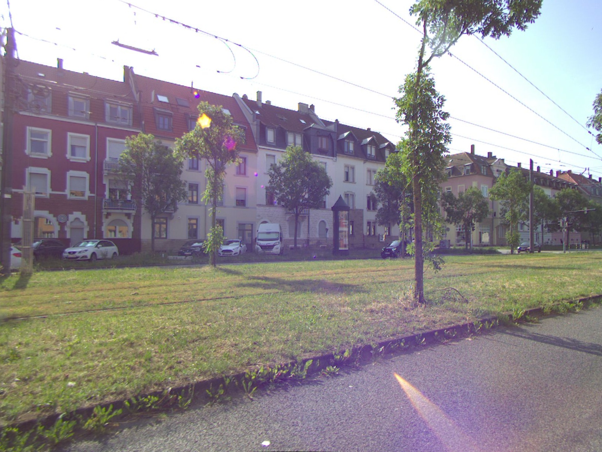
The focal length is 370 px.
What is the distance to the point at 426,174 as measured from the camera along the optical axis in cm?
747

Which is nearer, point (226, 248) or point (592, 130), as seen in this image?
point (592, 130)

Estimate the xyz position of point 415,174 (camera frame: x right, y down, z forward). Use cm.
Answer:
(227, -98, 736)

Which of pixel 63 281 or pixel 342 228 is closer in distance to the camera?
pixel 63 281

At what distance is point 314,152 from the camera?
45.5 m

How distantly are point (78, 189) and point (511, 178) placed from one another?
130 ft

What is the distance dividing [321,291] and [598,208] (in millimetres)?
88855

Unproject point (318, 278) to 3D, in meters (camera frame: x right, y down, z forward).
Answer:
(0.51, 1.54, 11.22)

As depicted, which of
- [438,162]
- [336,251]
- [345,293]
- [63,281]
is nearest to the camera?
[438,162]

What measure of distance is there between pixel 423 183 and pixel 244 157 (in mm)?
34735

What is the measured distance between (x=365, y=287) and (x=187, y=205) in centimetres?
3071

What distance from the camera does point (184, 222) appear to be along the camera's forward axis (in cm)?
3639

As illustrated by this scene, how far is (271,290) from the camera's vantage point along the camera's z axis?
856cm

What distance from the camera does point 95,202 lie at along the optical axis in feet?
105

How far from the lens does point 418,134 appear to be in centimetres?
701

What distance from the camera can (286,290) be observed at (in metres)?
8.82

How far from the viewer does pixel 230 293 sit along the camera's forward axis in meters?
8.70

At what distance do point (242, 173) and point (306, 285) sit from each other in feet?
105

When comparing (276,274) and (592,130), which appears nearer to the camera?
(276,274)

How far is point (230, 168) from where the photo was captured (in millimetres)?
39402

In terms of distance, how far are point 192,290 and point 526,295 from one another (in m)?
7.23

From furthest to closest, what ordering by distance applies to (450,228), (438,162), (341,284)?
1. (450,228)
2. (341,284)
3. (438,162)

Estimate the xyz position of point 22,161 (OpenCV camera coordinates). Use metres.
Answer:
(-22.07, -4.89, 29.05)
